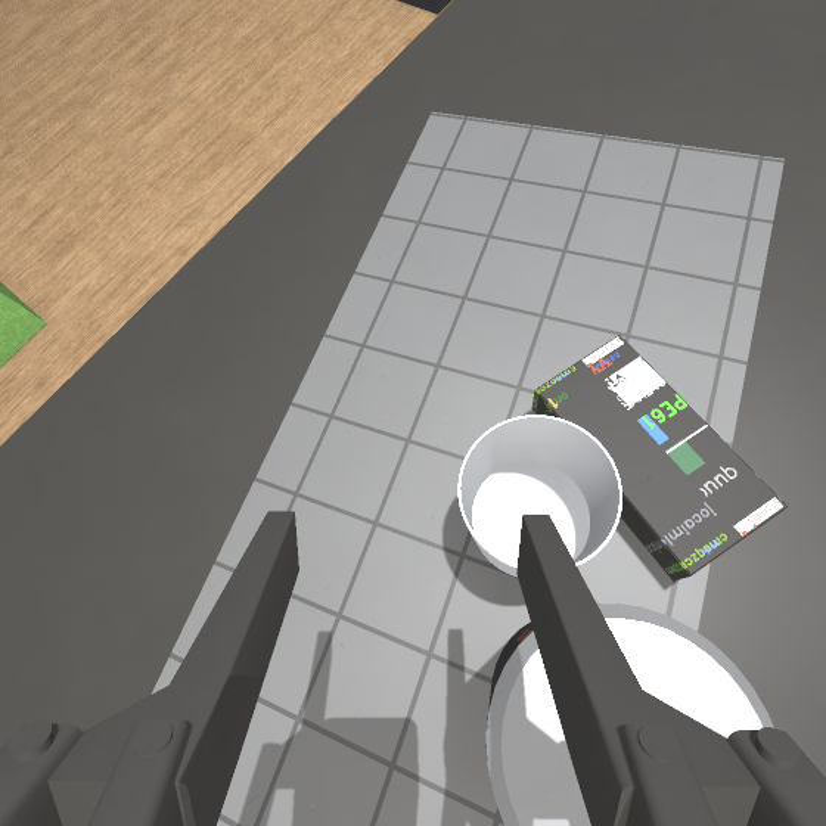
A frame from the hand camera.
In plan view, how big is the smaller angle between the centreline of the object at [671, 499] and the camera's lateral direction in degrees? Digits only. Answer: 58
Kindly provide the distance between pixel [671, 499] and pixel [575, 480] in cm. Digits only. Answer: 4.5
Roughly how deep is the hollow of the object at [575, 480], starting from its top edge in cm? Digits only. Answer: 5.8
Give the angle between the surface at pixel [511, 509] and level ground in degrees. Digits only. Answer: 0
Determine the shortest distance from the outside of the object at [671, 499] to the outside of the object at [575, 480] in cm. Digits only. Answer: 0.5
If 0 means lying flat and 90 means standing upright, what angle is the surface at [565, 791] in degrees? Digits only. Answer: 0
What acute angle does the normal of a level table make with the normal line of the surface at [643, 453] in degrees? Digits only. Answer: 0
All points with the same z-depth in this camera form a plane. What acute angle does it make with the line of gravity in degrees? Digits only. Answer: 66
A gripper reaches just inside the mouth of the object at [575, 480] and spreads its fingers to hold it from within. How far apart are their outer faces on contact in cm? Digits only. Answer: 6.2
